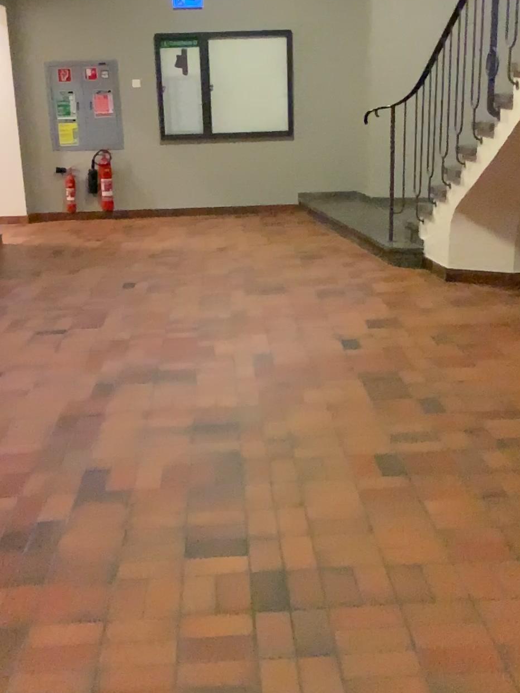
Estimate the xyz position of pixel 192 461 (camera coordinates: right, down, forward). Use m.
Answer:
(-0.26, 0.45, 3.48)

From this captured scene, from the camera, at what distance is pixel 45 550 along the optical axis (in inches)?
112

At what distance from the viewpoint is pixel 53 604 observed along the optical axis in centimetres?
254

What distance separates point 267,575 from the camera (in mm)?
2660

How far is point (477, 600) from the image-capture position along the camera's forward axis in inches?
98.0

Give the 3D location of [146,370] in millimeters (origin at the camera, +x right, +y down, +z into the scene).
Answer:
(-592, 121, 4645)

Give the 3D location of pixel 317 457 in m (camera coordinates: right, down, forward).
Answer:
(0.22, 0.43, 3.49)

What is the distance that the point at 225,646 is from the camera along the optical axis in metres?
2.33

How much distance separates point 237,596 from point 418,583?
0.52m

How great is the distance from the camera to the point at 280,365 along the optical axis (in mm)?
4638

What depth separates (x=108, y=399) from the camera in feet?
13.8

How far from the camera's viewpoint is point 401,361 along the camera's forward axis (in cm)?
462

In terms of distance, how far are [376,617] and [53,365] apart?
279cm

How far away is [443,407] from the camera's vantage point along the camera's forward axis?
3955 millimetres
